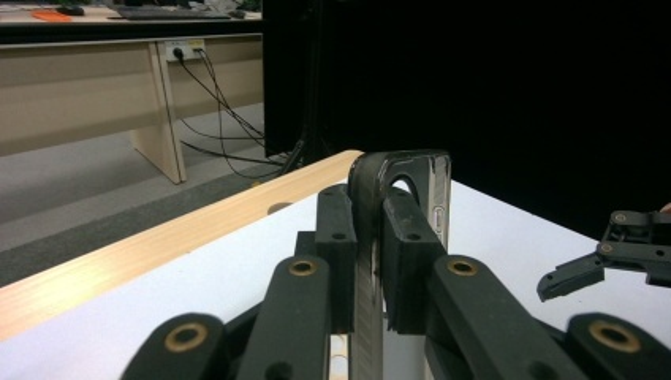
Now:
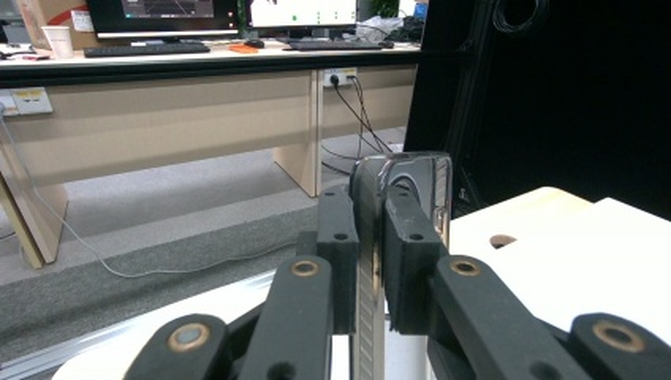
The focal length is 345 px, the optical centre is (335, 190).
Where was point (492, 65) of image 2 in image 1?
[335, 35]
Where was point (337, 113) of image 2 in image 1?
[189, 91]
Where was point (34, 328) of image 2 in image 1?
out of view
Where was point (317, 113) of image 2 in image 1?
[164, 91]
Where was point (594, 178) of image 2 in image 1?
[426, 139]
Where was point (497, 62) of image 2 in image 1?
[339, 32]
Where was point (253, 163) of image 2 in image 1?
[108, 153]
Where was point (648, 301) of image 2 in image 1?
hidden
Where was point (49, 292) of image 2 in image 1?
out of view
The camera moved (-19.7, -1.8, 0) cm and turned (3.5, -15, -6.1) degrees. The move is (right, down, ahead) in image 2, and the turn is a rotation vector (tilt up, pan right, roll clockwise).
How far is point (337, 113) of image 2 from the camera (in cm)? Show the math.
Same point in image 1: (189, 91)
Lens distortion: small
Without the rotation = (189, 91) rotated by (-3.5, 15, 6.1) degrees = (297, 110)
Disparity in x = 297 - 337 = -40 px
Pixels from centre = 297 - 335 = -38 px
Depth = (focal length · move right - pixels from centre · move ahead) / disparity = (345 · (-19.7) - (-38) · 0) / (-40) = (-6796.5 - 0) / (-40) = -6796.5 / (-40) = 169.9 cm
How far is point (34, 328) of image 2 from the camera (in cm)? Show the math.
Same point in image 1: out of view, so can't triangulate
Estimated depth ≈ 111.1 cm
